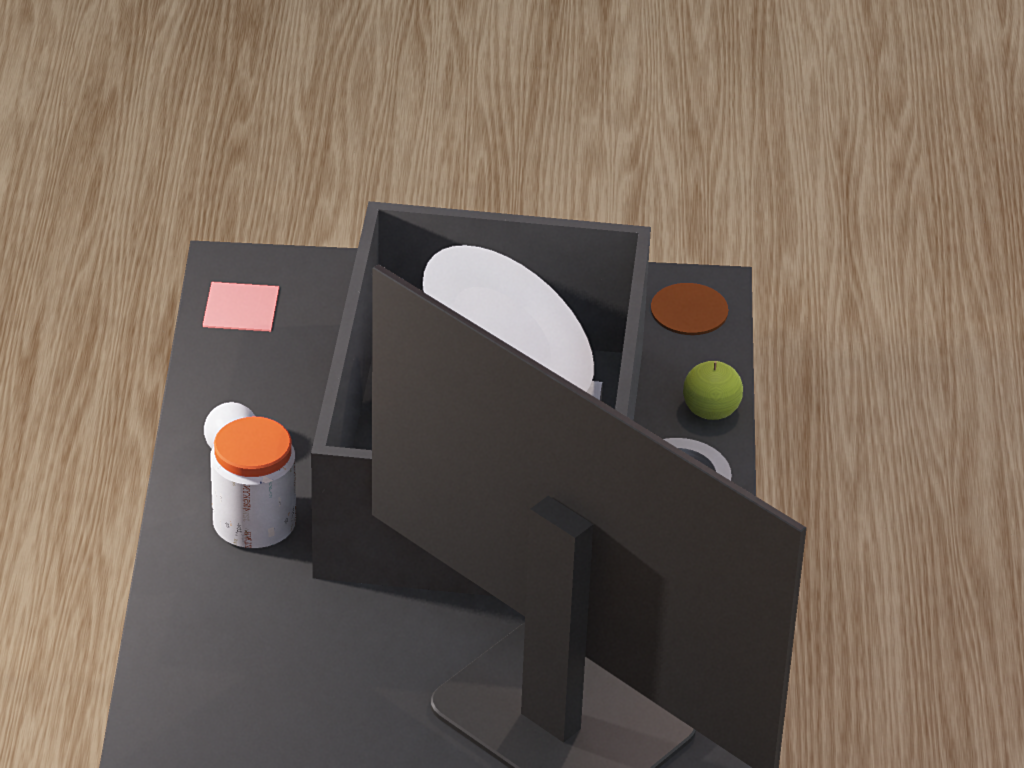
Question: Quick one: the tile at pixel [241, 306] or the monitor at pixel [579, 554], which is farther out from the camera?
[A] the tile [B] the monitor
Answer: A

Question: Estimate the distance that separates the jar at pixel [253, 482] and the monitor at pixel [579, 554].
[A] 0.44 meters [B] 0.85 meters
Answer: A

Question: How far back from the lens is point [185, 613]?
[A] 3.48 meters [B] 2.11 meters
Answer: A

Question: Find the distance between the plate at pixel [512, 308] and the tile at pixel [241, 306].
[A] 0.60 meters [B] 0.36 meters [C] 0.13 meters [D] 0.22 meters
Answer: B

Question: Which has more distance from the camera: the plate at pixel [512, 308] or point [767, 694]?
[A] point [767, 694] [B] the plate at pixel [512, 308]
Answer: B

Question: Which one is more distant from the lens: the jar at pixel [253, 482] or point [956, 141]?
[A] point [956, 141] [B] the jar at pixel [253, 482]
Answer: A

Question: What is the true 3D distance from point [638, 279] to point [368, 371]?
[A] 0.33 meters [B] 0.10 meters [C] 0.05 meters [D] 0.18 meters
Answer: A

